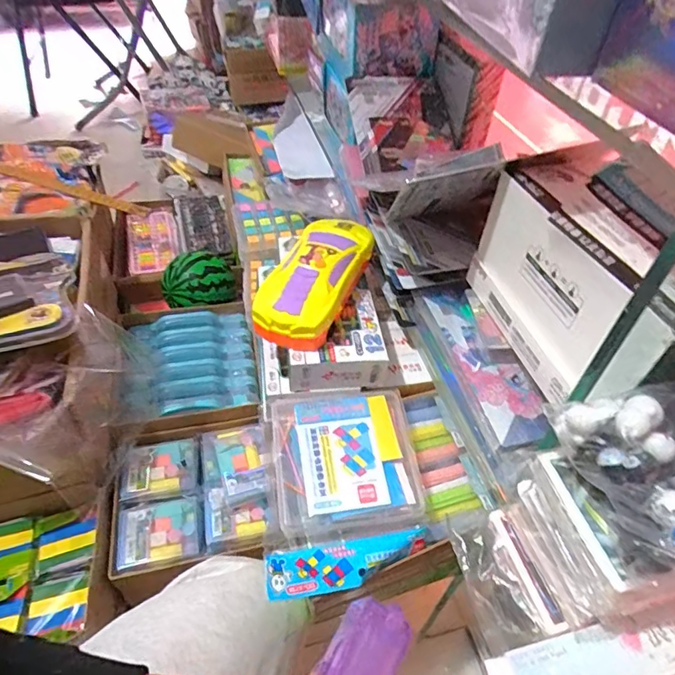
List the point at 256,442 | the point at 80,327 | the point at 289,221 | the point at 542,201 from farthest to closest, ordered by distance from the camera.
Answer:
the point at 289,221 > the point at 256,442 > the point at 80,327 > the point at 542,201

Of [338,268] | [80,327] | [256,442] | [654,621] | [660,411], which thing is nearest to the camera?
[660,411]

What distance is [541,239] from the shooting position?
0.444 m

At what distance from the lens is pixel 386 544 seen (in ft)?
1.547

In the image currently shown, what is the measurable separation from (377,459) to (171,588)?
294 millimetres

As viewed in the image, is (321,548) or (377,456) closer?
(321,548)

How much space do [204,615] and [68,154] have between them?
4.183 ft

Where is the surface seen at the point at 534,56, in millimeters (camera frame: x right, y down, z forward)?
(131, -186, 333)

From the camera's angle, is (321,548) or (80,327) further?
(80,327)

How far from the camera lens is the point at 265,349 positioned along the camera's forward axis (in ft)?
1.892

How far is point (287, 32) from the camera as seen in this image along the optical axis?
1411mm

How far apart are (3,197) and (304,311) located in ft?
3.159

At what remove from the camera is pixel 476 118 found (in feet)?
2.557

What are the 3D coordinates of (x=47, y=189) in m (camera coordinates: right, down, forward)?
(-0.669, -0.342, 1.156)

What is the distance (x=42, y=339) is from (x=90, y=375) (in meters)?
0.073

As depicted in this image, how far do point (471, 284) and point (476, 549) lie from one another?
0.278m

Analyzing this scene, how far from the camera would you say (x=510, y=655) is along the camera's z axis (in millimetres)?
343

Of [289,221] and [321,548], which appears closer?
[321,548]

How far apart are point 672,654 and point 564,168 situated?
41.3 centimetres

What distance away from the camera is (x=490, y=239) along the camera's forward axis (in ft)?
1.716

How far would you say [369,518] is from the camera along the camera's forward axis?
0.482 m

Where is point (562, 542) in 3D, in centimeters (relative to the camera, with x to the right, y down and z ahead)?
(15.5, 14.1, 34.5)

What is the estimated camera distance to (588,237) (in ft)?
1.319
